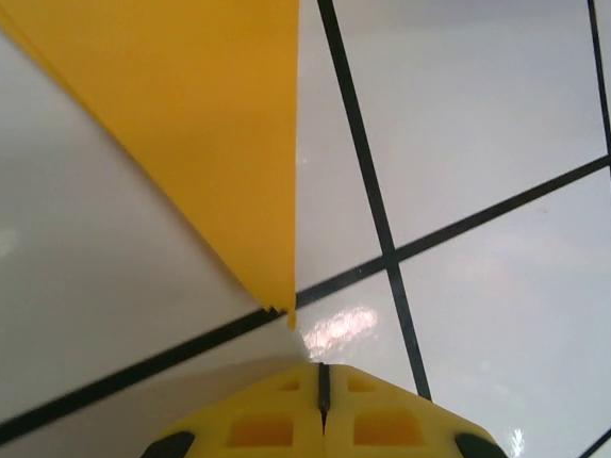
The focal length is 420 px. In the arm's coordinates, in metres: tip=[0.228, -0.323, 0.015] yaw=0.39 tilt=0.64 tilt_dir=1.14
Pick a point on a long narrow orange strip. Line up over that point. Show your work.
Long narrow orange strip: at (179, 60)
Going straight down, the gripper lands at: (312, 376)
Gap right in the picture ≈ -0.029 m
Gap up in the picture ≈ 0.068 m
Picture right, in the arm's axes = (cos(yaw), sin(yaw)) = (cos(0.39), sin(0.39)) = (0.925, 0.380)
Picture up, in the arm's axes = (-sin(yaw), cos(yaw)) = (-0.380, 0.925)
Move = gap right * picture right + gap up * picture up = -0.029 * (0.925, 0.380) + 0.068 * (-0.380, 0.925) = (-0.053, 0.052) m
Goal = tip + move = (0.228, -0.323) + (-0.053, 0.052) = (0.175, -0.271) m
Length of the move = sqrt((-0.053)^2 + 0.052^2) = 0.074 m
Lined up already (within 0.02 m)? 0.074 >= 0.02, so no
